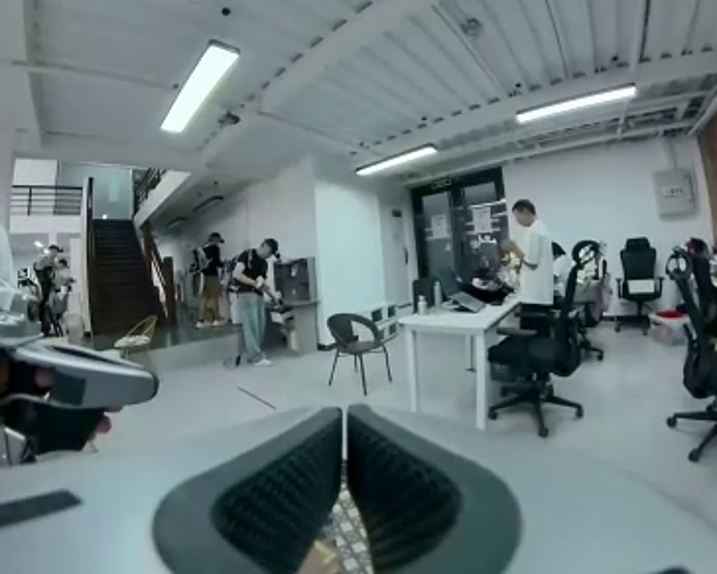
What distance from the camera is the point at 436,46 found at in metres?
1.972

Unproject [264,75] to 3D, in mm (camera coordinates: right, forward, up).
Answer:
(-806, 2148, 1827)

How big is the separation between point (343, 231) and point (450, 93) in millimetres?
2280

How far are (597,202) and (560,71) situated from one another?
2.206m

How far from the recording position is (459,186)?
501.5 cm

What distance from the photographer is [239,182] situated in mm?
4703

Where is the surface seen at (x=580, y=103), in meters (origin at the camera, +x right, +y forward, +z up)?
(2.127, 2.150, 1.676)

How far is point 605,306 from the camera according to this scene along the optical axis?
2.591 metres

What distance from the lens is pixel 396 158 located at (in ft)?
11.343

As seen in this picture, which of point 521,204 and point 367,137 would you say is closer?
point 521,204

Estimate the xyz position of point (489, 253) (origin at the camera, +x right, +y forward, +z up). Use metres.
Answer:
(1.403, 3.043, 0.343)

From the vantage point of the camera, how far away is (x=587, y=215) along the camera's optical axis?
3739 mm

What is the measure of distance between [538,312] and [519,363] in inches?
22.79

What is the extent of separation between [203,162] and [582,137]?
5.202 m

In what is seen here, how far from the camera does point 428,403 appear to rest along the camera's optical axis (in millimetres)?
2323

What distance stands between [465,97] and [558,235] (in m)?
2.607

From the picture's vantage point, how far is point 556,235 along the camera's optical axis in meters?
4.090

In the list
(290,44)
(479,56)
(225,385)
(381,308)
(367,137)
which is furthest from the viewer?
(381,308)

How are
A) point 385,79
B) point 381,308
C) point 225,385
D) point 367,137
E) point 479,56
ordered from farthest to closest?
point 381,308 → point 367,137 → point 225,385 → point 385,79 → point 479,56

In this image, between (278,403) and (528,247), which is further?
(278,403)

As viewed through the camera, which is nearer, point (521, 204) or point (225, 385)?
point (521, 204)

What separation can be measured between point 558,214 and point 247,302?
462.3 cm

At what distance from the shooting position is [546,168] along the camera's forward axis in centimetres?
405.4
